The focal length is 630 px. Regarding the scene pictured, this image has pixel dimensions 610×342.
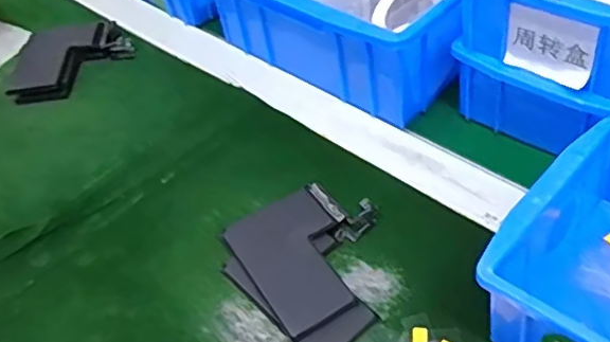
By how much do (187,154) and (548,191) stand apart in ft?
0.815

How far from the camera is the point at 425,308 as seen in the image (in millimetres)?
341

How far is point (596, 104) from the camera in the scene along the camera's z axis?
0.350 metres

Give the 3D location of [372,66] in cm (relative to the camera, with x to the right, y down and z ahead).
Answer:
(4.6, -7.1, 42.6)

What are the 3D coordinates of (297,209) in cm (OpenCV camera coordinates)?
(-0.5, 2.3, 38.9)

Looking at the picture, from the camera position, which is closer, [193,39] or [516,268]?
[516,268]

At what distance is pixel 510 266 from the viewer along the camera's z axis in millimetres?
295

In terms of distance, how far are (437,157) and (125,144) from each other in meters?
0.226

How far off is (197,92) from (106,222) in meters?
0.133

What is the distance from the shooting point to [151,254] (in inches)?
15.58

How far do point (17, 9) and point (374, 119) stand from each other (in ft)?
1.332

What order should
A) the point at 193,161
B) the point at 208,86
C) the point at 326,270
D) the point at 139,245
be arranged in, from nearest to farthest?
the point at 326,270
the point at 139,245
the point at 193,161
the point at 208,86

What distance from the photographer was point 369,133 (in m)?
0.449

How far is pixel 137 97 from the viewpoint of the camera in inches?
19.88

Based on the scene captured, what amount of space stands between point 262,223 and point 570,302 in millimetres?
179

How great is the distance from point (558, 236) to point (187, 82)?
312 millimetres

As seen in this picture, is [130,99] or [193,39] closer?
[130,99]

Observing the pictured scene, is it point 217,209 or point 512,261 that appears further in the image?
point 217,209

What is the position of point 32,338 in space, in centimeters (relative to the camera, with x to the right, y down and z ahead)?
(-15.1, 9.2, 36.5)

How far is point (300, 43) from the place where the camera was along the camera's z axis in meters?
0.470

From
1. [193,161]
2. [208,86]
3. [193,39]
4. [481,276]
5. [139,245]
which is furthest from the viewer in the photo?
[193,39]

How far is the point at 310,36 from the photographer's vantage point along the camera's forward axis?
0.449 m

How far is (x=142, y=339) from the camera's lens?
0.353 m
